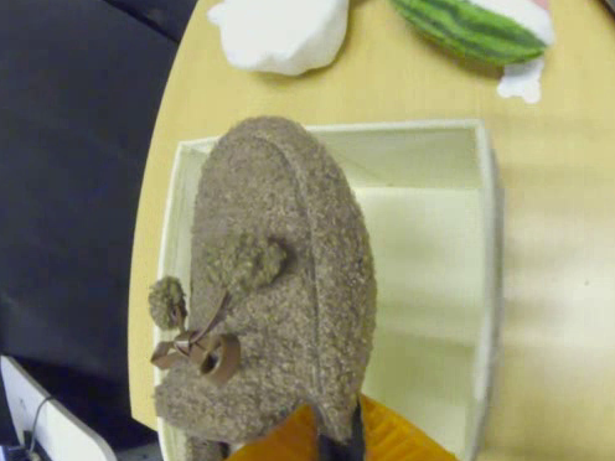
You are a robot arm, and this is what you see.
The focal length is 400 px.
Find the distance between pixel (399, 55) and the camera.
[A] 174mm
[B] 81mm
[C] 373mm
[C]
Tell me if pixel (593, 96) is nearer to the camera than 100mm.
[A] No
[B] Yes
[A]
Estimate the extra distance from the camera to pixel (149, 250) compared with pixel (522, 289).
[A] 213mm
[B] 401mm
[A]
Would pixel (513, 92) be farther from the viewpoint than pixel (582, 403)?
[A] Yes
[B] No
[A]
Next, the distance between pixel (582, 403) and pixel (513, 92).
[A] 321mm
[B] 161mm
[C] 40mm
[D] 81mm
[A]
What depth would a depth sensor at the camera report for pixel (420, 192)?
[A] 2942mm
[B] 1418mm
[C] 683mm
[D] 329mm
[D]
